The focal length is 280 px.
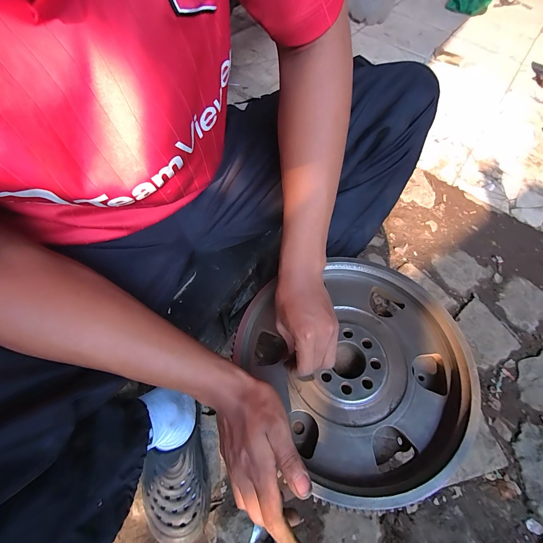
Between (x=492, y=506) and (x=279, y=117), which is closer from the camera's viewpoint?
(x=279, y=117)

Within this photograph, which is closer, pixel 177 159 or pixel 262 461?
pixel 177 159

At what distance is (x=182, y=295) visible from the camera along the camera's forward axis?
45.3 centimetres

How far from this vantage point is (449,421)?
338mm

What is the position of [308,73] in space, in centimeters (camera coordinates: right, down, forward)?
(3.6, -19.1, 26.6)

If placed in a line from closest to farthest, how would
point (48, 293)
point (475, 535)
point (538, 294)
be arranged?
point (48, 293), point (475, 535), point (538, 294)

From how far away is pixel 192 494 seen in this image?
1.518ft

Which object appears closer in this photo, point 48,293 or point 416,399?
point 48,293

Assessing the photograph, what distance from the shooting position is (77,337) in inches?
9.24

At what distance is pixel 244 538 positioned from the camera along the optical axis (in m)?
0.483

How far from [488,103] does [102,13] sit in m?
1.772

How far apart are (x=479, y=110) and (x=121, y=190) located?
1.691 metres

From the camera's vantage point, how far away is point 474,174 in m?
1.029

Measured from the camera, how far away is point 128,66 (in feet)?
0.591

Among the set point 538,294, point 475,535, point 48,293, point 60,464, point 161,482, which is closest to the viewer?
point 48,293

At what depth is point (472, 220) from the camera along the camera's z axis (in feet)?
2.958

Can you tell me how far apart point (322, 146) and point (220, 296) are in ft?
0.886

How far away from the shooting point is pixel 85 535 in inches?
11.64

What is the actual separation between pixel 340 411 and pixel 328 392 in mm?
27

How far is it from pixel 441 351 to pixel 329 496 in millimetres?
237

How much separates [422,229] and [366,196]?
46.2cm

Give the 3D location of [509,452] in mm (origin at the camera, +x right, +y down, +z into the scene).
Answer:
(492, 376, 573)

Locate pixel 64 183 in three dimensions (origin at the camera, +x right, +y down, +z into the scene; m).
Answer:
(-0.147, -0.062, 0.196)
